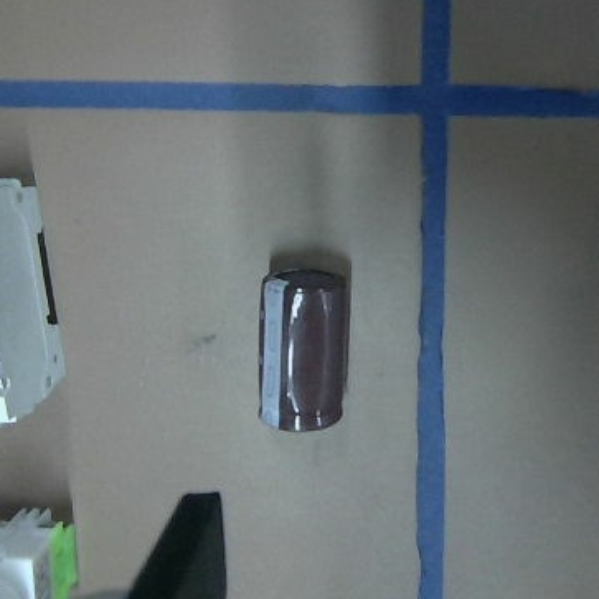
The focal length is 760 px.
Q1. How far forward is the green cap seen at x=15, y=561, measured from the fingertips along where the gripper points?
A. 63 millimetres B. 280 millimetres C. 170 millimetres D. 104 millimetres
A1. D

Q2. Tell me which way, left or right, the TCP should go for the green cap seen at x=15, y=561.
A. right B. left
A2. B

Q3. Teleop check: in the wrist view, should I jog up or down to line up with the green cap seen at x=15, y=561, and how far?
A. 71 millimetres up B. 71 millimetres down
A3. B

